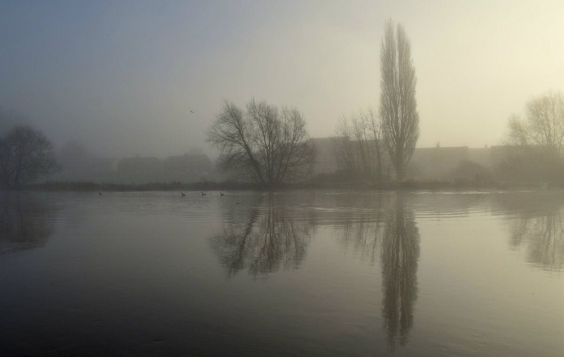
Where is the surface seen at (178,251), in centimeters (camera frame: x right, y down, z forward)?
(-219, 154, 848)

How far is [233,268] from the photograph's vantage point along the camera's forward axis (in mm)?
6891

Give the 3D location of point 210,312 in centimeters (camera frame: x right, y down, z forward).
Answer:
(-84, 158, 473)

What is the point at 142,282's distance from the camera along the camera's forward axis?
241 inches

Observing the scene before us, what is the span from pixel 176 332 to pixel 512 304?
4.08 metres

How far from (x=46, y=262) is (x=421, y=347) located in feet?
22.7

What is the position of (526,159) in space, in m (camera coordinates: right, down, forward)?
(25.65, -2.00, 42.09)

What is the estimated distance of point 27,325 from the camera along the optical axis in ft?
14.3

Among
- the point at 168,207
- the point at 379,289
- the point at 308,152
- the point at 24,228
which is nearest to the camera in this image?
the point at 379,289

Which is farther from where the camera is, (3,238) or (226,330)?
(3,238)

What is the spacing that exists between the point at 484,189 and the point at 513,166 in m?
11.1

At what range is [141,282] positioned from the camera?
609 cm

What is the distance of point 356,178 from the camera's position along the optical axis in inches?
1865

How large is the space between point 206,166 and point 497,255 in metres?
60.0

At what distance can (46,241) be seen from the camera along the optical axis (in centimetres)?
1009

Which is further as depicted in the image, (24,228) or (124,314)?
(24,228)

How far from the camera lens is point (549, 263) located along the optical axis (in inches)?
285

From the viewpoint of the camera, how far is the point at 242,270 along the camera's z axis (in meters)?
6.79

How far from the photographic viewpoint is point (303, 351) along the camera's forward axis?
3.69m

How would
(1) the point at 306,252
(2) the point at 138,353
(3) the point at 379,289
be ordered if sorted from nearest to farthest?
(2) the point at 138,353 < (3) the point at 379,289 < (1) the point at 306,252

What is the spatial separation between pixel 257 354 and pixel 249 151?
40033 mm

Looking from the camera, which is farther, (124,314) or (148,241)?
(148,241)

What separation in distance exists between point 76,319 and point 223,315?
1665mm
